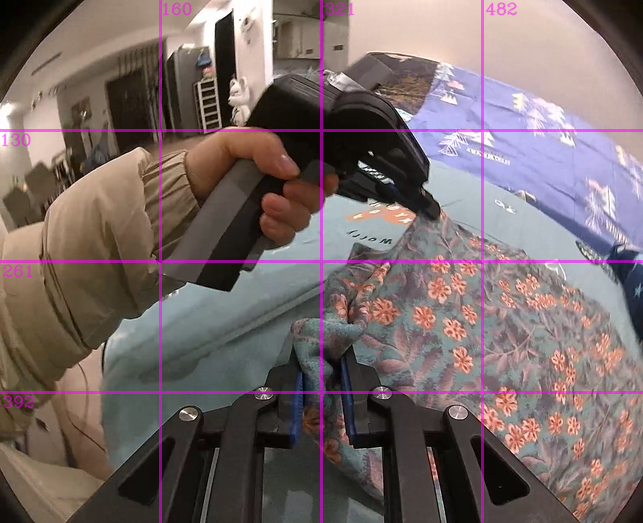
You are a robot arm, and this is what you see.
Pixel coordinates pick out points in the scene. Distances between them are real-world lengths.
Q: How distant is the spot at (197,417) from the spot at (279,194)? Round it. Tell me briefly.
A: About 11 cm, straight-line.
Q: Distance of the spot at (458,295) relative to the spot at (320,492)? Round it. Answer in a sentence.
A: My estimate is 17 cm.
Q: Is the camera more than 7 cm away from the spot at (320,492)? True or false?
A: true
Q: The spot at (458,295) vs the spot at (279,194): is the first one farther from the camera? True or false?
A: true
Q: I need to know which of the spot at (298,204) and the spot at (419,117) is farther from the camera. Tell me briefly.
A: The spot at (419,117).
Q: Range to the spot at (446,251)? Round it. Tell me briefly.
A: 21 cm, roughly.
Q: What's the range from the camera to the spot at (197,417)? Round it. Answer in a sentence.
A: Its depth is about 6 cm.
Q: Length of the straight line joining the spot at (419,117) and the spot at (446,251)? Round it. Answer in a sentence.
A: My estimate is 96 cm.
